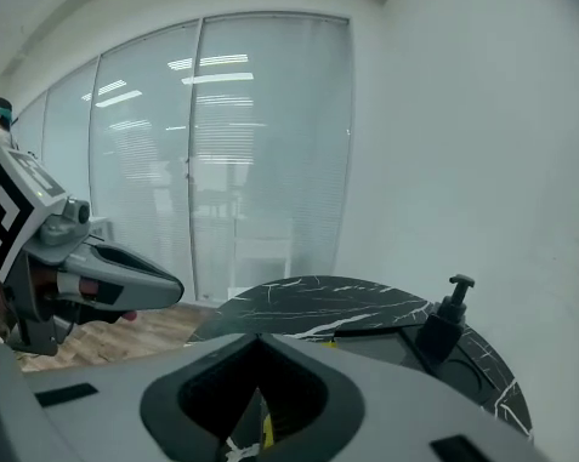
Based on this photo, what's the distance between pixel (213, 85) and pixel (259, 87) (mm)? A rough figure will do. Answer: 327 millimeters
Checking: how far is pixel (160, 170) from my camera right now (mm)? A rough figure will do. Answer: 1139 millimeters
What's the depth of pixel (166, 331) in this frame (mm)? A rough figure will do. Answer: 1056 millimeters
Give me the range from the camera to pixel (259, 176). (Unit: mm) A rough figure will do. Answer: 1203 millimeters
what is distance of pixel (259, 87) to the camera
(Unit: mm) A rough figure will do. Answer: 1057 millimeters
